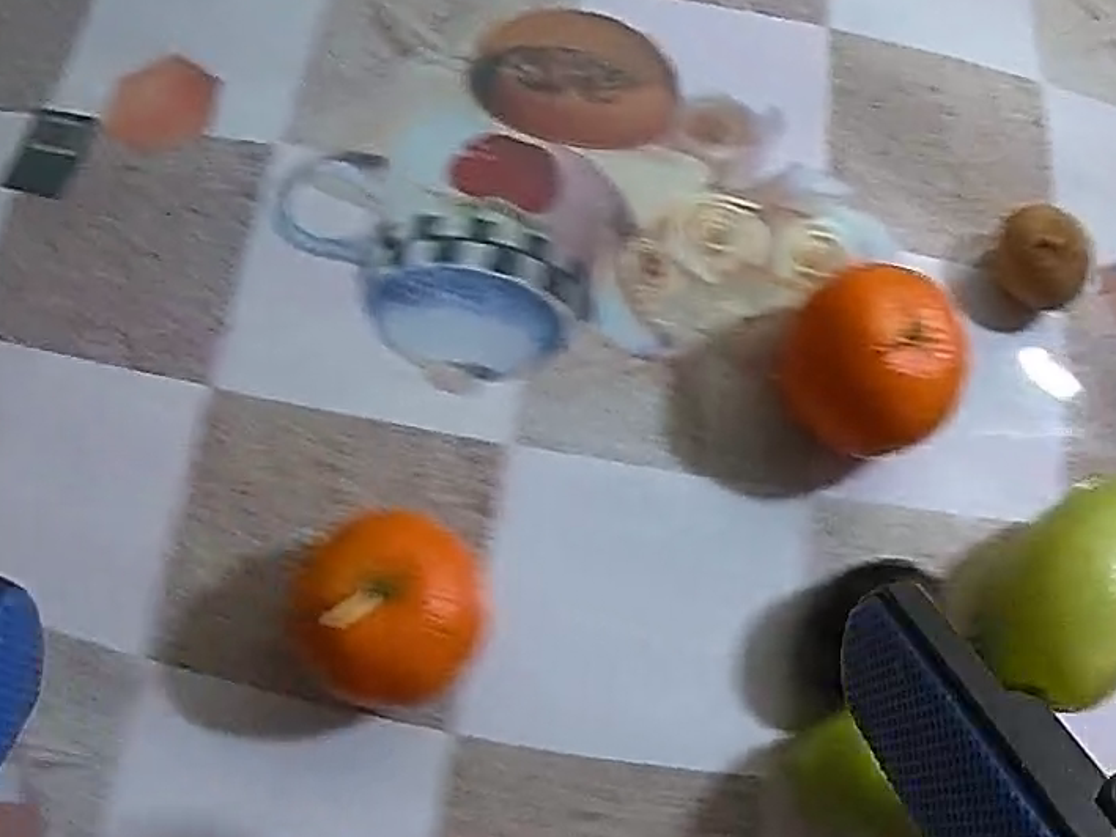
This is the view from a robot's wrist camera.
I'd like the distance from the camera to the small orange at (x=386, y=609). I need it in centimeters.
Its depth is about 16.2 cm.

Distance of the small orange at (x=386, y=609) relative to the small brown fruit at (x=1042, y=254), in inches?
Close to 6.4 in.

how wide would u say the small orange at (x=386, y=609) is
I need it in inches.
My estimate is 1.4 in.

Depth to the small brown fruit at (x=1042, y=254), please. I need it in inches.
That's 7.4 in.

